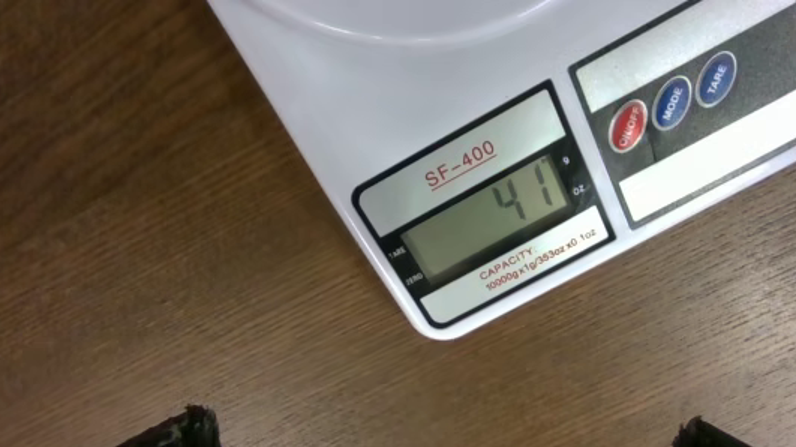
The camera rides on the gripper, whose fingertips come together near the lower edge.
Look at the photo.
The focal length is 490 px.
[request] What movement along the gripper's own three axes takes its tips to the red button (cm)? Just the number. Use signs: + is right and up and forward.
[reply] +5.3, +4.8, +8.1
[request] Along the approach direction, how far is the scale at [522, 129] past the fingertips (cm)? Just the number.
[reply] 7.8
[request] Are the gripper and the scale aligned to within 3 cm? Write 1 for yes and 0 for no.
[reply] 0
